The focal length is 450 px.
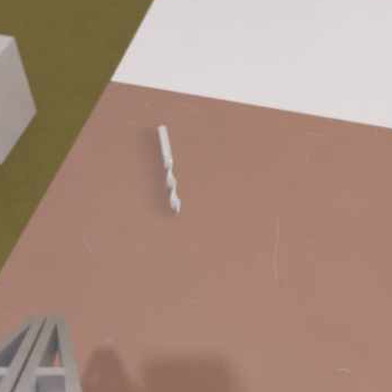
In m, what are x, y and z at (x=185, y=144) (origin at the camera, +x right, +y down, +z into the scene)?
(-0.007, -0.035, 0.310)

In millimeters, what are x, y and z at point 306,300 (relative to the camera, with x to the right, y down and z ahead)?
(58, 55, 245)

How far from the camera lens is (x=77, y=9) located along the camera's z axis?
83.02 inches

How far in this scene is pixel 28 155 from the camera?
154.0 cm

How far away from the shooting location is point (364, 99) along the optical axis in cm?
34.4

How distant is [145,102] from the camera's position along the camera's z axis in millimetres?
335

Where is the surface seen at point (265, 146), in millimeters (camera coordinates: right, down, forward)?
(45, -33, 312)

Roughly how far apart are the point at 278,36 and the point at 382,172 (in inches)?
6.02

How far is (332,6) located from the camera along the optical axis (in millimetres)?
418

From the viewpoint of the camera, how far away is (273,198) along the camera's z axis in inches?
11.26

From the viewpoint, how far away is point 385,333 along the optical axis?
0.237m

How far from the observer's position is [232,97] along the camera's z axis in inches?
13.41

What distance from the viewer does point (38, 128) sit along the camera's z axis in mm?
1626
